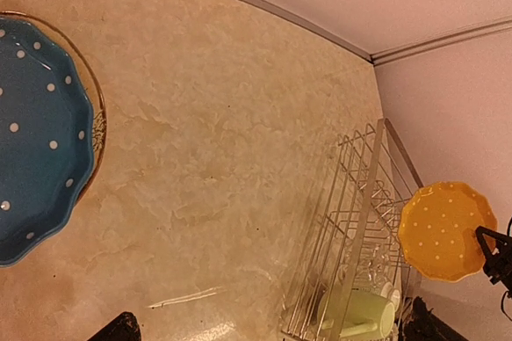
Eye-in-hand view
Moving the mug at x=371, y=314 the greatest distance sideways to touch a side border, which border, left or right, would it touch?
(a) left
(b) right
a
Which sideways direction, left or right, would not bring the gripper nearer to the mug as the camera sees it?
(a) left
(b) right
a
